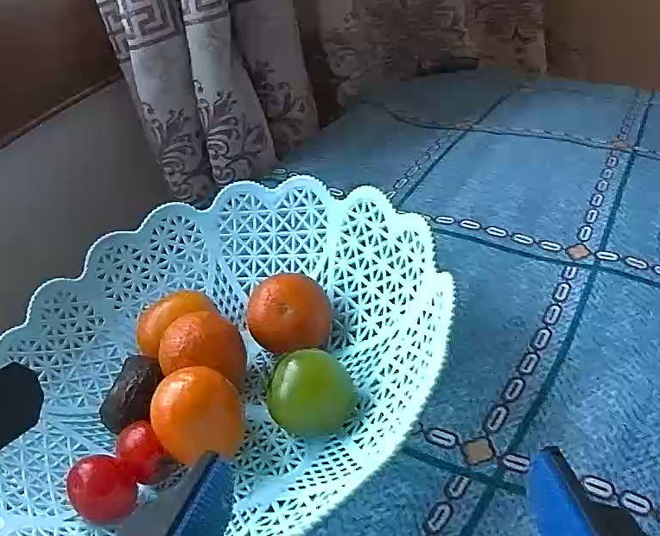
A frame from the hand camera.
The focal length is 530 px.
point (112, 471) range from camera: 7 inches.
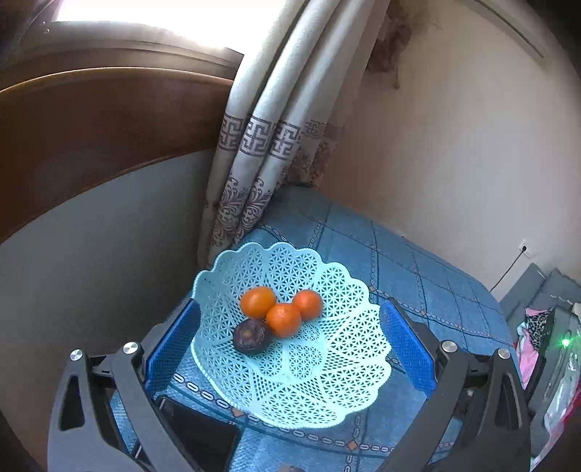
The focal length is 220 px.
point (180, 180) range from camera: 11 inches.
